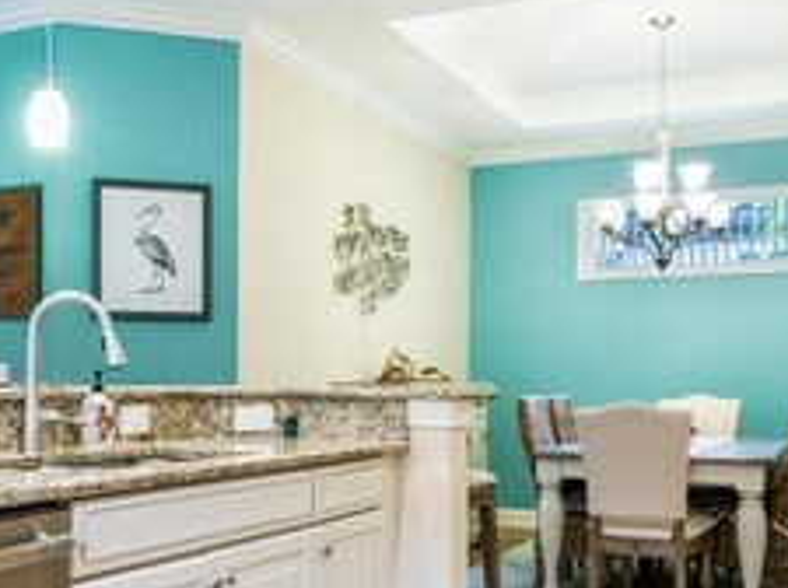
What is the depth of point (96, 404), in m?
2.920
